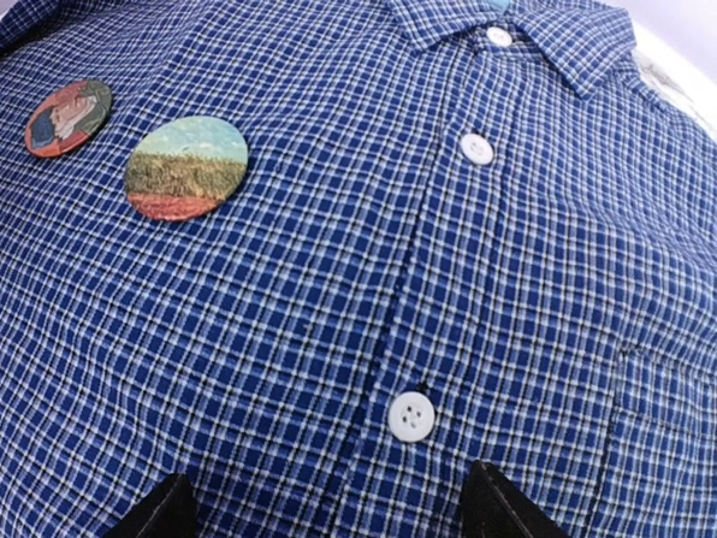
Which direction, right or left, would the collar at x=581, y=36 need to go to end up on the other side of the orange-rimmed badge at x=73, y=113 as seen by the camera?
left
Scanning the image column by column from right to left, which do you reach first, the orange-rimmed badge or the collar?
the collar
